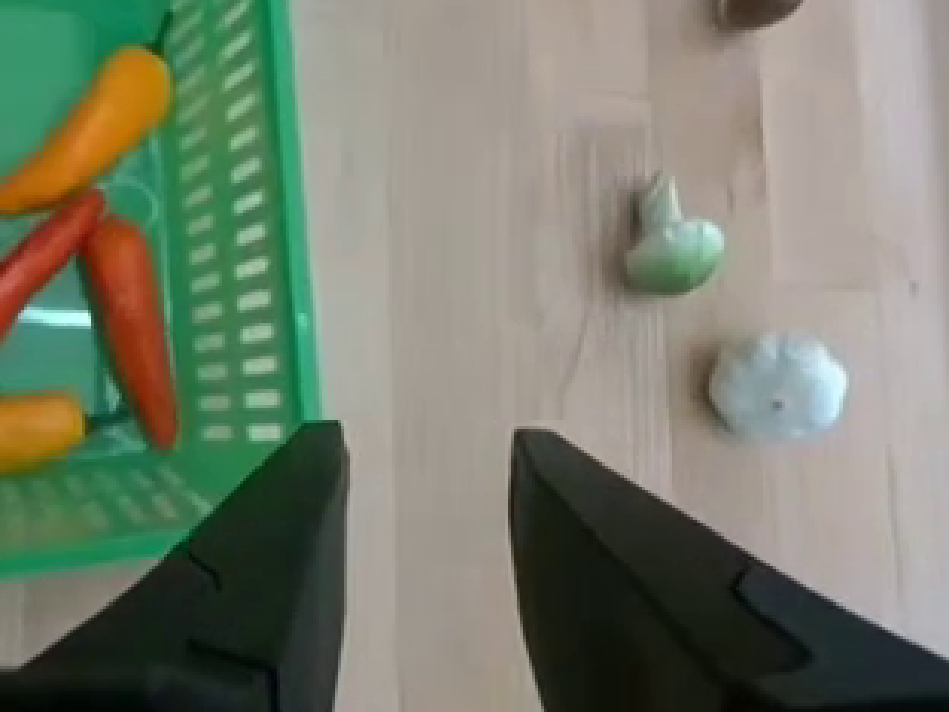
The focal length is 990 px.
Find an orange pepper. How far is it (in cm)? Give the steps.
Position in the image: (123, 108)
Edges: (13, 211), (163, 61)
Apparent size = sqrt((163 - 13)^2 + (211 - 61)^2) = 212 px
Real size ≈ 5.0 cm
Distance from the camera = focal length * real size / apparent size = 990 * 5.0 / 212 = 23.3 cm
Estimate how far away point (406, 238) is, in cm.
27.3
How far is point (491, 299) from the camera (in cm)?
28.1
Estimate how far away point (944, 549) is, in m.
0.342
